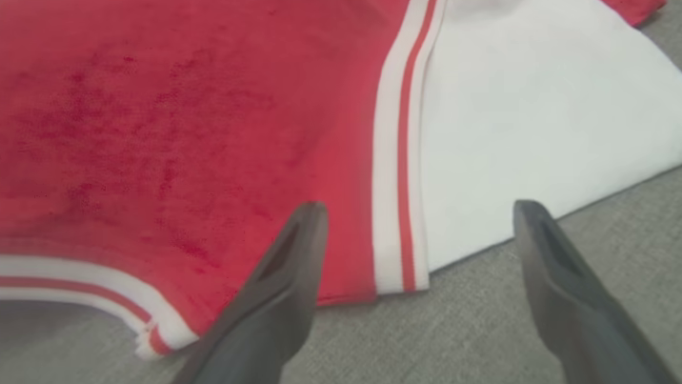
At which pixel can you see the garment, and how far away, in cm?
(133,114), 15.8 cm
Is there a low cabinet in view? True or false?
false
